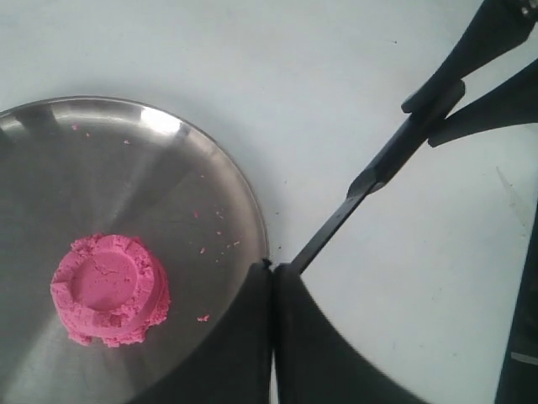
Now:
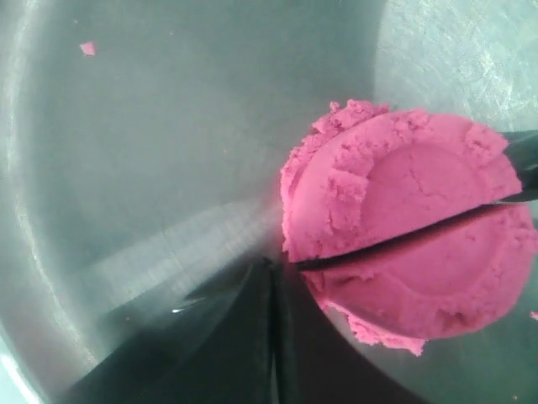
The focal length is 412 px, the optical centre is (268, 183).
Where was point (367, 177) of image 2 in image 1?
[72, 278]
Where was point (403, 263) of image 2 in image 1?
[93, 315]
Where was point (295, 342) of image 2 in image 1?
on the gripper
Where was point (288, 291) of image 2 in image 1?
on the gripper
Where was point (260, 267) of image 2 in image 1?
on the gripper
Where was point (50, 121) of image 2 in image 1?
out of view
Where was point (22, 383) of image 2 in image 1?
out of view
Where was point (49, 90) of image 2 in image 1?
out of view
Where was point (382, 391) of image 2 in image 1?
on the gripper
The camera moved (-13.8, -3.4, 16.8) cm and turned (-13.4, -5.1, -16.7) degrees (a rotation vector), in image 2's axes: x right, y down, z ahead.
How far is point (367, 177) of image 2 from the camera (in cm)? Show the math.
In image 1: (72, 278)
Lens distortion: small
Without the rotation = (72, 278) rotated by (13.4, 5.1, 16.7) degrees = (112, 128)
Parallax in x = 112 - 367 = -255 px
Pixels from centre = 112 - 268 = -156 px
Depth = (focal length * move right - pixels from centre * move ahead) / parallax = (412 * (-13.8) - (-156) * 16.8) / (-255) = (-5685.6 - (-2620.8)) / (-255) = -3064.8 / (-255) = 12.0 cm
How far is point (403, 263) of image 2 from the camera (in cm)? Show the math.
In image 1: (93, 315)
Lens distortion: small
Without the rotation = (93, 315) rotated by (13.4, 5.1, 16.7) degrees = (124, 167)
Parallax in x = 124 - 403 = -279 px
Pixels from centre = 124 - 268 = -144 px
Depth = (focal length * move right - pixels from centre * move ahead) / parallax = (412 * (-13.8) - (-144) * 16.8) / (-279) = (-5685.6 - (-2419.2)) / (-279) = -3266.4 / (-279) = 11.7 cm
